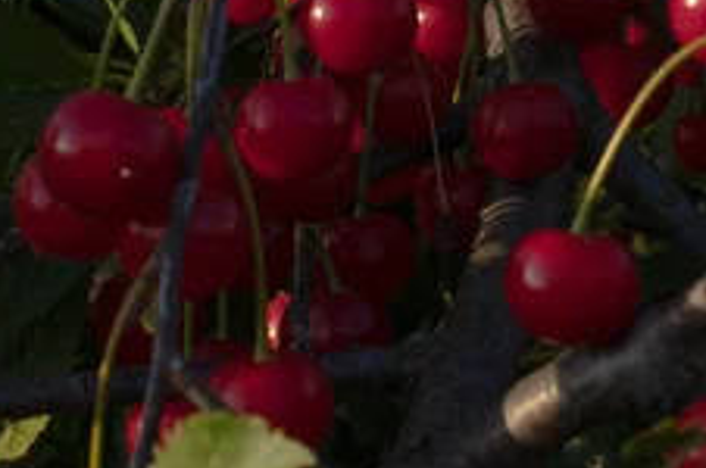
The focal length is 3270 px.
the ripe dark red cherry @ (110, 157) est. width: 1.8 cm.
camera depth of the ripe dark red cherry @ (110, 157): 41.3 cm.
